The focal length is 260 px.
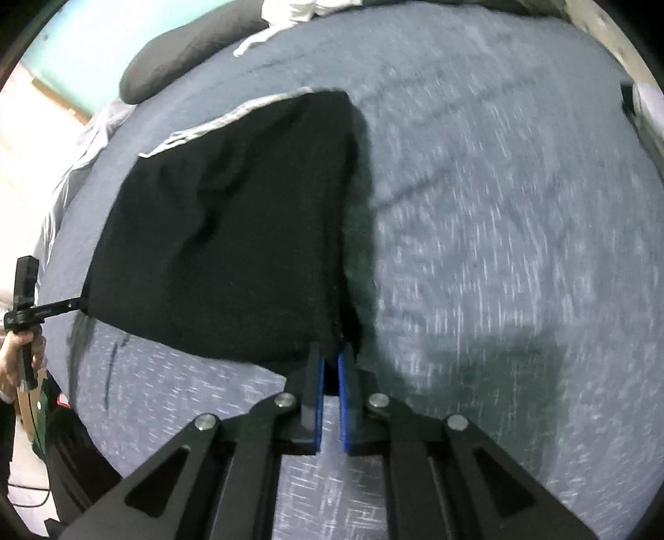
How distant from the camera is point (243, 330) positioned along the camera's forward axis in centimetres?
17.5

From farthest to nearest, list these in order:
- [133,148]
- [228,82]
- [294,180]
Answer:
[133,148], [228,82], [294,180]

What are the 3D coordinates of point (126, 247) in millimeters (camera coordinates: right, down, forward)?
(-275, -49, 262)

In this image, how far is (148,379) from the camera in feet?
0.673

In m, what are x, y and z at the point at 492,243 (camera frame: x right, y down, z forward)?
(0.117, -0.029, 0.153)

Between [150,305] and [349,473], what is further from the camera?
[150,305]

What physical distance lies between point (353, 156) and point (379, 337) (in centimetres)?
15.4

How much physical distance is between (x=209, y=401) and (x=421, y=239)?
0.209m

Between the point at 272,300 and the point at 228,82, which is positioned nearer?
the point at 272,300

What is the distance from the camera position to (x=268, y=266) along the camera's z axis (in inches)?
7.35

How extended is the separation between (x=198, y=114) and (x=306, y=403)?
0.530 meters

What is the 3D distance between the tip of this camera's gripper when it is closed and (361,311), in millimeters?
45

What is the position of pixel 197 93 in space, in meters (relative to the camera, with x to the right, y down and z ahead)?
(-0.327, -0.474, 0.436)

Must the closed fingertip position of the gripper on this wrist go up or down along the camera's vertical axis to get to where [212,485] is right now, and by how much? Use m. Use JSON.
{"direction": "down", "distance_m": 0.022}

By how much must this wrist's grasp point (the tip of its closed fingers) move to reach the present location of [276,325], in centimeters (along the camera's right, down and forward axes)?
(-3.7, -0.8, 4.0)

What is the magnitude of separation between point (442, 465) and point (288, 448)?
50 millimetres

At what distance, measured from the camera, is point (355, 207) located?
0.630 ft

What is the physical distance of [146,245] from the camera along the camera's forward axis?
246 millimetres

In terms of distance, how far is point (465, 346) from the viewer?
13.9cm

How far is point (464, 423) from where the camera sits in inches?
2.61

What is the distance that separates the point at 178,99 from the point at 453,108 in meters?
0.714

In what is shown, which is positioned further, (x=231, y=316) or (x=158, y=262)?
(x=158, y=262)

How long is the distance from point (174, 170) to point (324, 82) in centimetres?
24.2

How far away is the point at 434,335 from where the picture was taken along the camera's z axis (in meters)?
0.148

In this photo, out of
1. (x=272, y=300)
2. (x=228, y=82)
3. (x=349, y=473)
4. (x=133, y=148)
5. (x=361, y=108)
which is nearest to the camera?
(x=349, y=473)

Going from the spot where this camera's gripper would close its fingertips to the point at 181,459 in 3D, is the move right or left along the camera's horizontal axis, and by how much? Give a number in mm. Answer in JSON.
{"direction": "left", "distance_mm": 46}

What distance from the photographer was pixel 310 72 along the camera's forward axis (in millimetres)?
303
